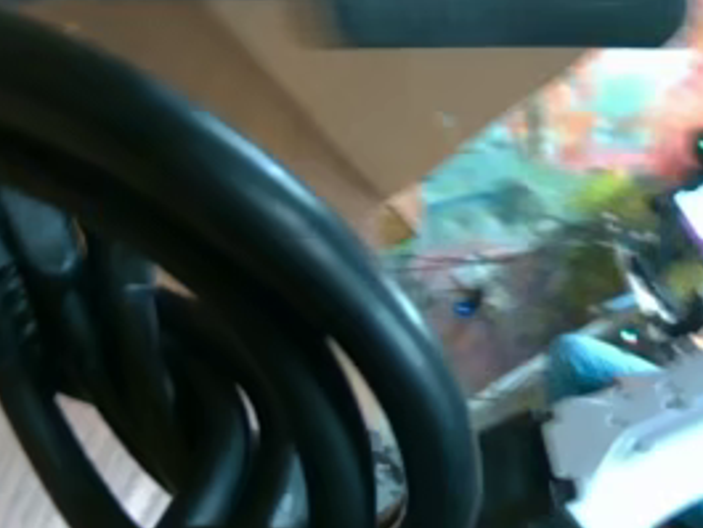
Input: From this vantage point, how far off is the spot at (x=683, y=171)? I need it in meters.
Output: ~2.417 m.
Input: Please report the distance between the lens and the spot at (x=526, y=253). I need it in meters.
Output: ~2.623 m.
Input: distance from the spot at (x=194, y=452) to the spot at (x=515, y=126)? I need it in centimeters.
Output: ~249.4 cm.
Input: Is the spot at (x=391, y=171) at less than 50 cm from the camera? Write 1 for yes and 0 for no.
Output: 0
